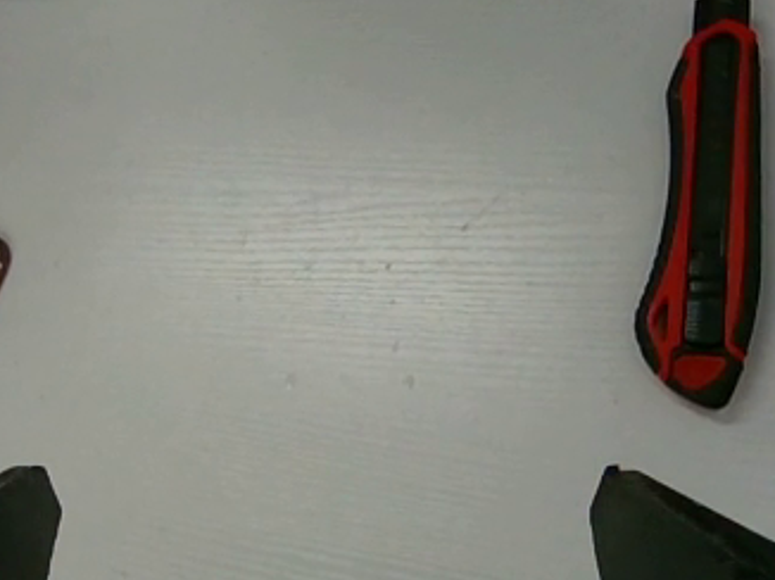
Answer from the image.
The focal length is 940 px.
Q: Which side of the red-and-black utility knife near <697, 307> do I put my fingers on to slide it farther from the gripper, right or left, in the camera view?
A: Left.
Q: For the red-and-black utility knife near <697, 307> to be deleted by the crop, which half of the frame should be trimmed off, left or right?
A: Right.
